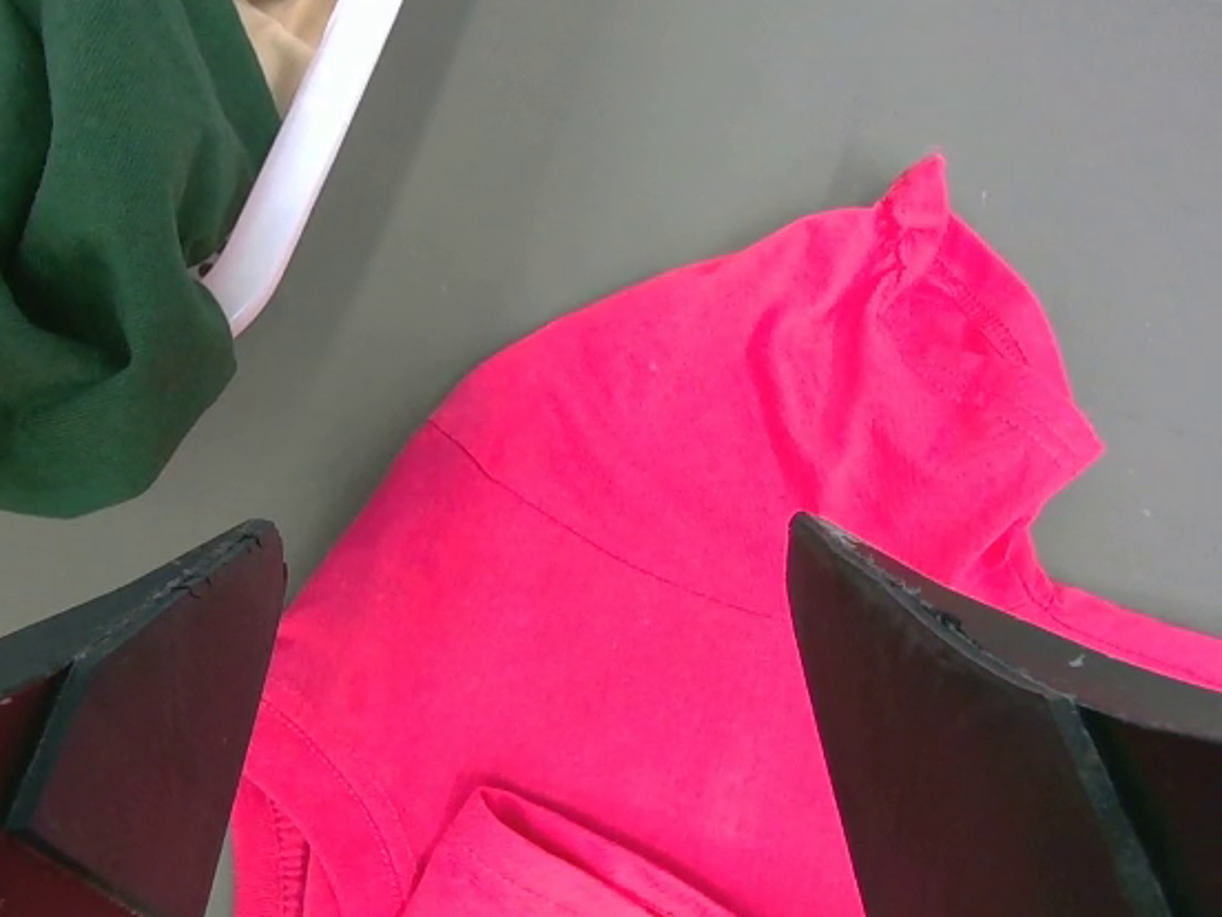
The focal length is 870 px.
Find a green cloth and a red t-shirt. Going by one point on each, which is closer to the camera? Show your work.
Green cloth: pixel (43, 118), depth ≈ 16.6 cm
Red t-shirt: pixel (536, 743), depth ≈ 26.7 cm
Compare the depths: 16.6 < 26.7
Closer: green cloth
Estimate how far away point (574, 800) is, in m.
0.263
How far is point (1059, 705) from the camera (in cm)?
7.1
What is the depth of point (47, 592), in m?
0.271
